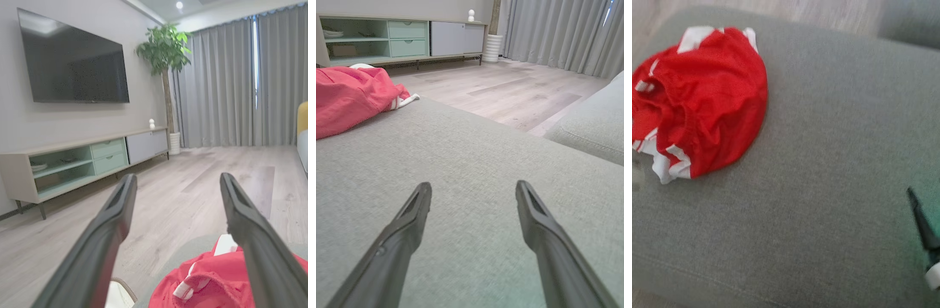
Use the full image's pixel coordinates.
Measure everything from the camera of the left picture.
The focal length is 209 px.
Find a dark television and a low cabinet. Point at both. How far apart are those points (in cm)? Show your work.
Dark television: at (74, 64), depth ≈ 200.3 cm
Low cabinet: at (74, 162), depth ≈ 183.0 cm
Gap in the image plane ≈ 96.4 cm
Depth gap = 200.3 - 183.0 = 17.3 cm
Total distance = √(gap in the image plane² + depth gap²) = √(96.4² + 17.3²) = 97.9 cm
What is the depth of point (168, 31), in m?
2.961
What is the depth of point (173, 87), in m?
3.977
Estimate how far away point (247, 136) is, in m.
3.623
